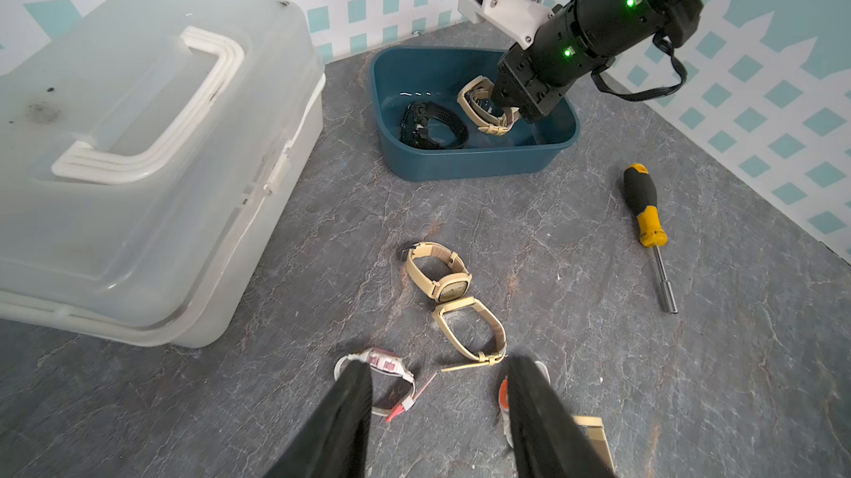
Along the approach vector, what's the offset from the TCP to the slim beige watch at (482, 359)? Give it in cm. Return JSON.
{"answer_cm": 12.0}
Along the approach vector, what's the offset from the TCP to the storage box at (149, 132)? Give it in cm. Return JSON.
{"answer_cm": 13.2}
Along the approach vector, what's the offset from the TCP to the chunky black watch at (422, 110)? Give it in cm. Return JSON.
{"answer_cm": 31.3}
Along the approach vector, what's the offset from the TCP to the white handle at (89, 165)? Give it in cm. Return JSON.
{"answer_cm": 10.4}
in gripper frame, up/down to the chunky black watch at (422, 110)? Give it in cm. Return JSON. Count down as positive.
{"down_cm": -0.8}
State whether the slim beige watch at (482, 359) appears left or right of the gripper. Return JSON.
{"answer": "right"}
